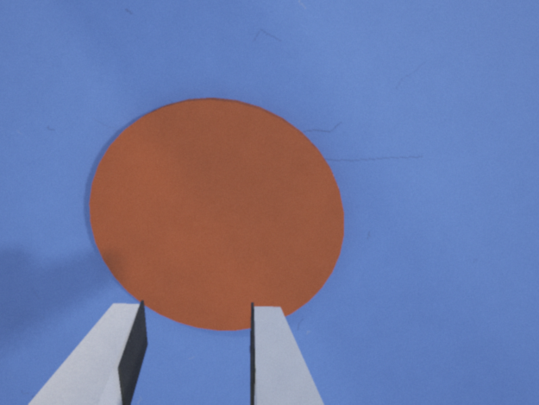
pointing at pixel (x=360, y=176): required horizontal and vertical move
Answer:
Right 2.0 inches / up 0.5 inches
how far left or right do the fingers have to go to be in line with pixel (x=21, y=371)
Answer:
Left 3.6 inches
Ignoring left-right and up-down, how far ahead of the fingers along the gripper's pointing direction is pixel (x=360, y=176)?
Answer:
2.3 inches
